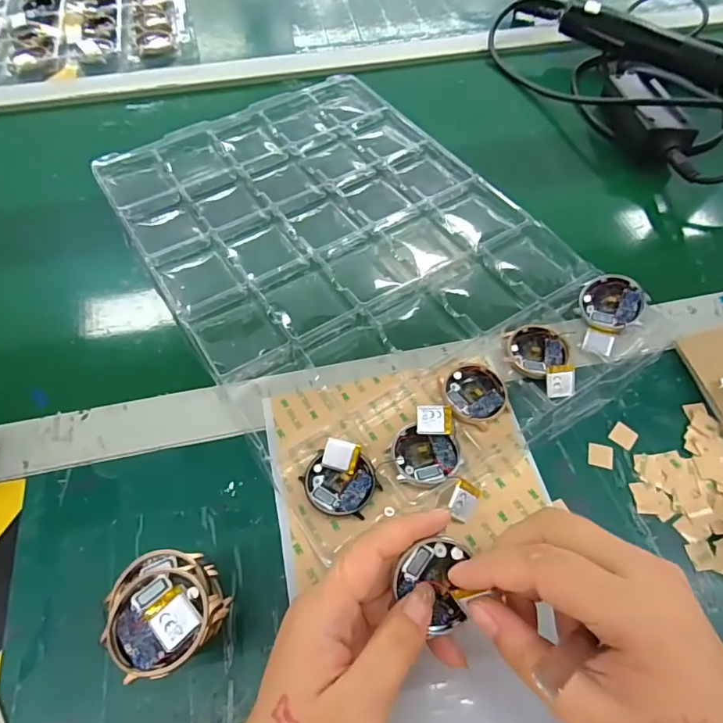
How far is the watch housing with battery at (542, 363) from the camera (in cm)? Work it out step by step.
Edge pixels: (508, 334), (574, 392)
True span: about 6.3 cm
Apparent span = sqrt((574 - 508)^2 + (392 - 334)^2) = 88 px
Focal length: about 480 px
Distance = focal length * true span / apparent span = 480 * 6.3 / 88 = 34.4 cm
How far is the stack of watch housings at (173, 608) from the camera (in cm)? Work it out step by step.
Edge pixels: (99, 642), (218, 576)
True span: about 7.0 cm
Apparent span = sqrt((218 - 99)^2 + (642 - 576)^2) = 136 px
Distance = focal length * true span / apparent span = 480 * 7.0 / 136 = 24.7 cm
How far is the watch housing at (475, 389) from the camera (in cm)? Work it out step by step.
Edge pixels: (444, 393), (506, 393)
True span: about 4.3 cm
Apparent span = 506 - 444 = 62 px
Distance = focal length * true span / apparent span = 480 * 4.3 / 62 = 33.3 cm
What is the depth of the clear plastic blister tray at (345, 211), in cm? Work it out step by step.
Edge pixels: (95, 163), (592, 272)
True span: about 46.2 cm
Apparent span = sqrt((592 - 95)^2 + (272 - 163)^2) = 509 px
Distance = focal length * true span / apparent span = 480 * 46.2 / 509 = 43.6 cm
